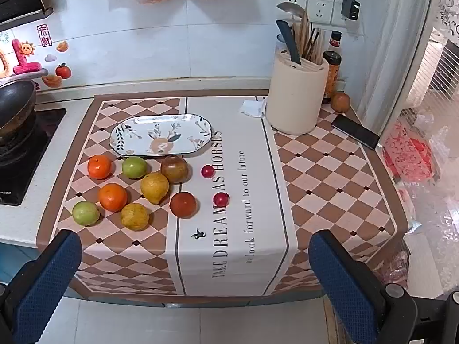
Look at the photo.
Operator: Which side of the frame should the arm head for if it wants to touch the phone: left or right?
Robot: Right
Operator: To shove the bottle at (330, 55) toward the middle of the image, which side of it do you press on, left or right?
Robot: Right
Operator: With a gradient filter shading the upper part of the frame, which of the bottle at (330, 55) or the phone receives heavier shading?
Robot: The bottle
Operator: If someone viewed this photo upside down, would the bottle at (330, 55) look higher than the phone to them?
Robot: No
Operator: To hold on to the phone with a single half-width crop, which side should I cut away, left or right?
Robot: Left
